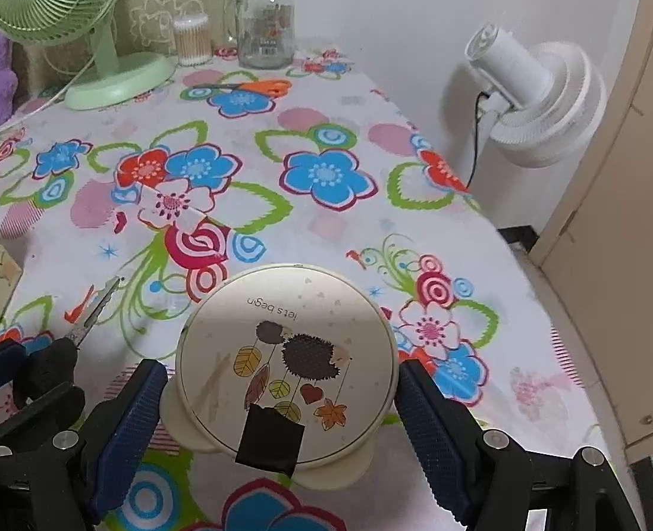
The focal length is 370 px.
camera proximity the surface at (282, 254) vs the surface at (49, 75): the surface at (282, 254)
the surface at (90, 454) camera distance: 6.1 cm
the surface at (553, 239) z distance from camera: 115.7 cm
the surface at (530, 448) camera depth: 17.1 cm
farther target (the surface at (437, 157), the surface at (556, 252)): the surface at (556, 252)
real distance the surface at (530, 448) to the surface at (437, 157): 27.3 cm
